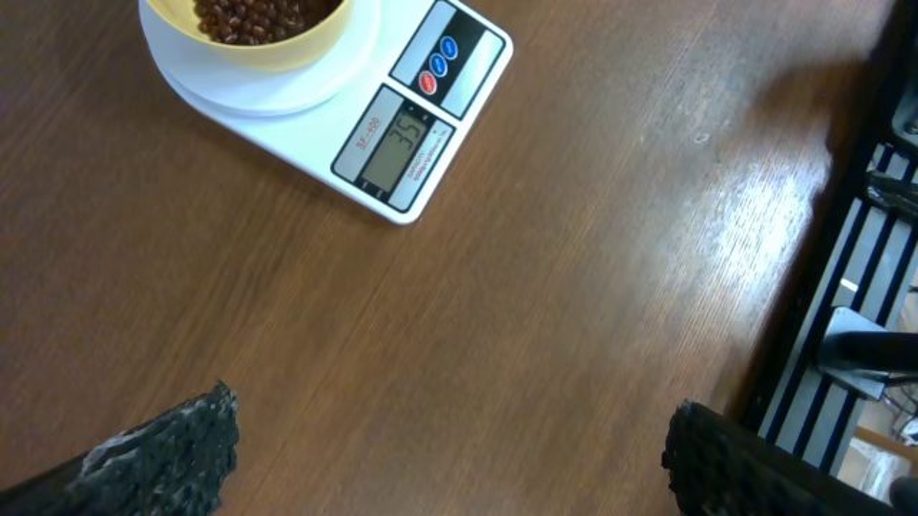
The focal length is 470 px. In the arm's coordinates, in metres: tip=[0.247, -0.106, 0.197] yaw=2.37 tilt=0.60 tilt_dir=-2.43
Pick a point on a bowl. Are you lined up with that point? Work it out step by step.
Bowl: pixel (281, 56)
Where the gripper would land if it went straight down: (438, 356)
Gap right in the image ≈ -0.089 m
Gap up in the image ≈ 0.163 m
Image right, in the arm's axes = (cos(yaw), sin(yaw)) = (cos(2.37), sin(2.37)) = (-0.717, 0.697)
Image up, in the arm's axes = (-sin(yaw), cos(yaw)) = (-0.697, -0.717)
Move = gap right × image right + gap up × image up = -0.089 × (-0.717, 0.697) + 0.163 × (-0.697, -0.717) = (-0.050, -0.179) m
New position = tip + move = (0.247, -0.106) + (-0.050, -0.179) = (0.197, -0.285) m
Distance to move = √((-0.050)² + (-0.179)²) = 0.186 m
Lined up (within 0.02 m)? 0.186 ≥ 0.02, so no
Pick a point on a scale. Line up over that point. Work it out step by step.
Scale: pixel (365, 116)
Where the gripper would land if it went straight down: (438, 356)
Gap right in the image ≈ -0.049 m
Gap up in the image ≈ 0.151 m
Image right, in the arm's axes = (cos(yaw), sin(yaw)) = (cos(2.37), sin(2.37)) = (-0.717, 0.697)
Image up, in the arm's axes = (-sin(yaw), cos(yaw)) = (-0.697, -0.717)
Move = gap right × image right + gap up × image up = -0.049 × (-0.717, 0.697) + 0.151 × (-0.697, -0.717) = (-0.070, -0.142) m
New position = tip + move = (0.247, -0.106) + (-0.070, -0.142) = (0.177, -0.248) m
Distance to move = √((-0.070)² + (-0.142)²) = 0.158 m
Lined up already (within 0.02 m)? 0.158 ≥ 0.02, so no
